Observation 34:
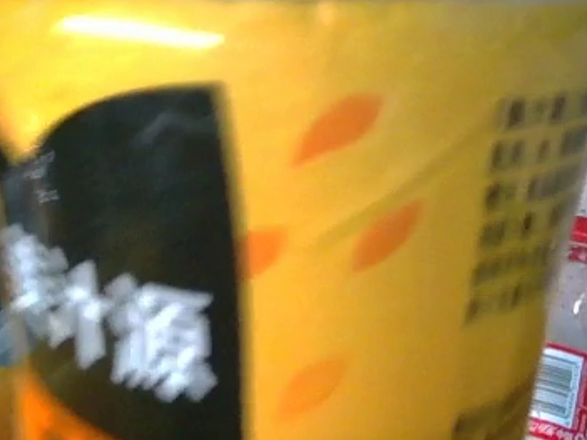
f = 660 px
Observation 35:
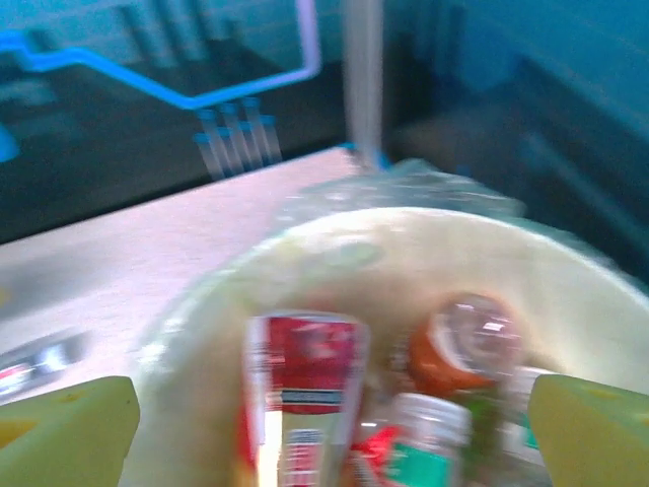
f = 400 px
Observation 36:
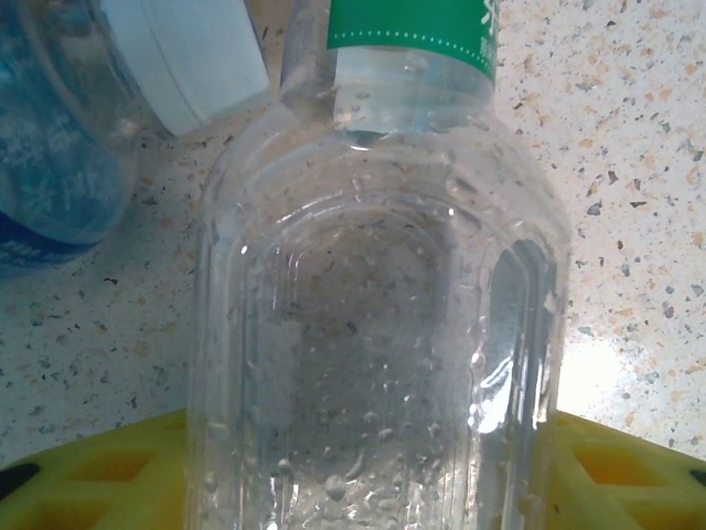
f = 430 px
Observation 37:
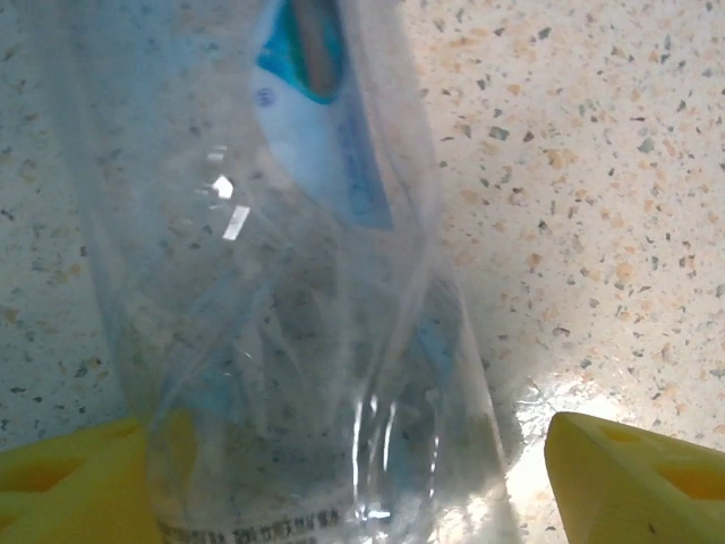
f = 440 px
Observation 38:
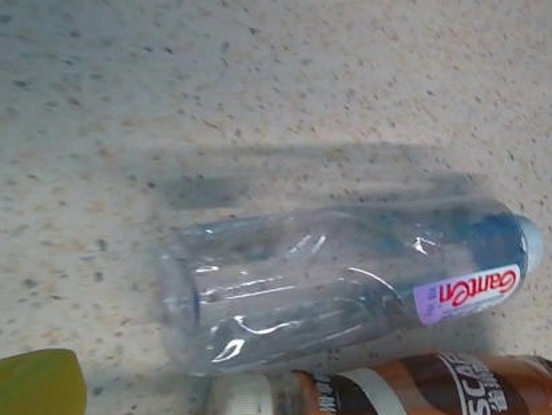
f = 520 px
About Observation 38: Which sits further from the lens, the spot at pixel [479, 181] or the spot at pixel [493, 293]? The spot at pixel [479, 181]
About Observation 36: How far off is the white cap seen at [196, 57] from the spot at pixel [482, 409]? About 2.8 in
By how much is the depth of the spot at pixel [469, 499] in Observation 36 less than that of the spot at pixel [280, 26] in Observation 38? 7.4 in
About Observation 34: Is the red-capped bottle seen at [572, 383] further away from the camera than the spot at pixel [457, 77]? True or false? True
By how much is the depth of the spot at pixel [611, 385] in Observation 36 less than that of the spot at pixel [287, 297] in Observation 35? 4.9 in
